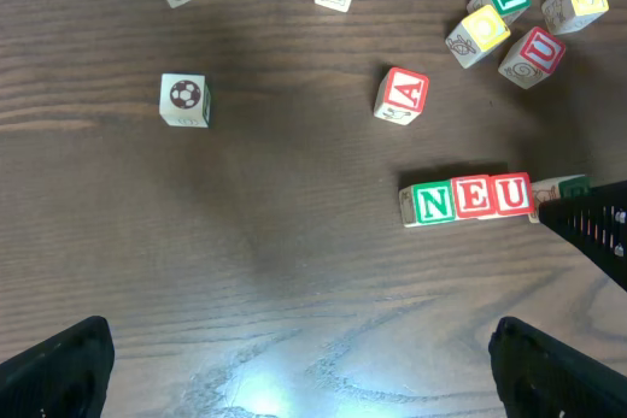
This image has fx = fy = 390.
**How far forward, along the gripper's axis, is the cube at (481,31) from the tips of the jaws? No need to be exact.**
0.25 m

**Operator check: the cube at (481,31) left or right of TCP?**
right

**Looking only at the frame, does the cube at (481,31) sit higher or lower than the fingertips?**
higher

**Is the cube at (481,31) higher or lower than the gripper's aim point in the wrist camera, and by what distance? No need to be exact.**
up by 0.06 m

